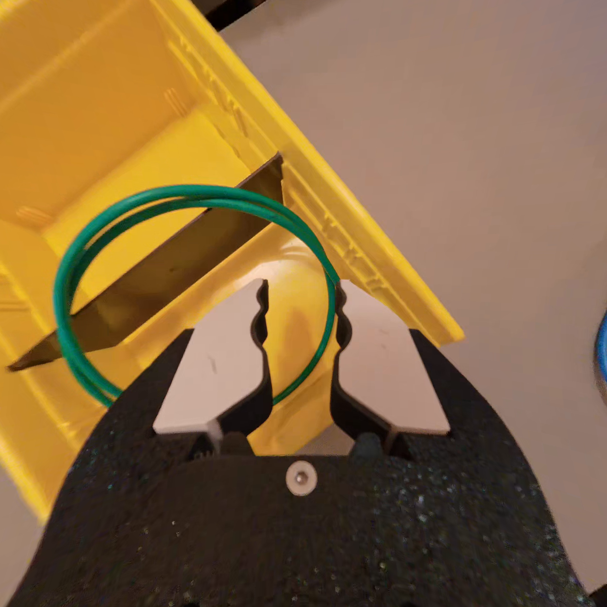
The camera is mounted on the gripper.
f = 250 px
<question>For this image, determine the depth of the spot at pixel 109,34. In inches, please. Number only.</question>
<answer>6.4</answer>
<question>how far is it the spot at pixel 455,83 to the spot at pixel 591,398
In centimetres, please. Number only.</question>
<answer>29.4</answer>
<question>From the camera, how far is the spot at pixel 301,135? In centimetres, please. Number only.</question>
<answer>12.4</answer>
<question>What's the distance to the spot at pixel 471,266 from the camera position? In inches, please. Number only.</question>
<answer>8.7</answer>
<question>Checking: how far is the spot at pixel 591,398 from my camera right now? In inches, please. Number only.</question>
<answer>8.4</answer>
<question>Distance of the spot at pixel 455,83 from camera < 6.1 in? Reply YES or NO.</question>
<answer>NO</answer>
